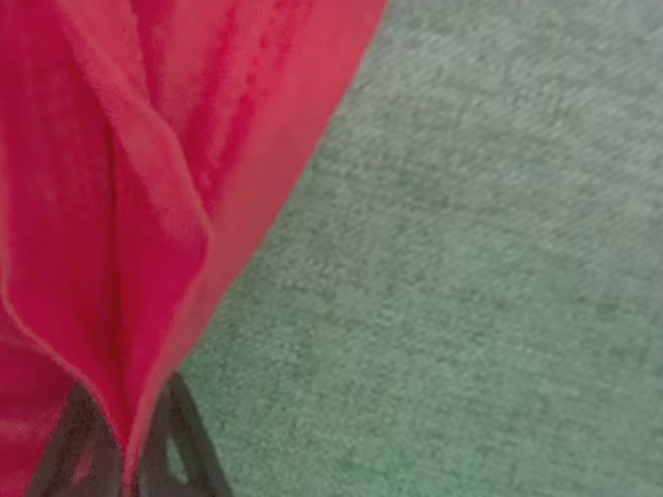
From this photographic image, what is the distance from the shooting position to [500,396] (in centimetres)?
10.2

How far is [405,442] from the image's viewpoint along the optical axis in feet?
0.332

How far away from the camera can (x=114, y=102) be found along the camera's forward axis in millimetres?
83

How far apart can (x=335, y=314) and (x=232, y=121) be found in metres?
0.028

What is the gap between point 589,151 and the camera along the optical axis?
10.0cm

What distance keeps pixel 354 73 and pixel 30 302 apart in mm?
47

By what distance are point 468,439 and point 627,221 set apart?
3.3 cm

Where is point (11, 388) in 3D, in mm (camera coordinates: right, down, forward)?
(-40, 18, 88)

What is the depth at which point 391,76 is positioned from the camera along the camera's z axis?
9.4cm

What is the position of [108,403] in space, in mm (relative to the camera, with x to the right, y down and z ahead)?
(-25, 18, 82)

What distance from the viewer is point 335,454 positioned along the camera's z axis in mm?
100

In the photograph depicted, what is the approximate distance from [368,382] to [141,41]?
51 millimetres

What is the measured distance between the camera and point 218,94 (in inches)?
3.45

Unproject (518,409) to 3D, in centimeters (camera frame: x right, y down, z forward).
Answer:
(2.3, 2.0, 10.3)

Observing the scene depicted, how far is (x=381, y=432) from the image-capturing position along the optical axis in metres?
0.101

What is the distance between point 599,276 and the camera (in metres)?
0.103

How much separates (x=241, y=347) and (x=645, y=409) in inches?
2.01

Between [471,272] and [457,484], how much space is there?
2.8 cm
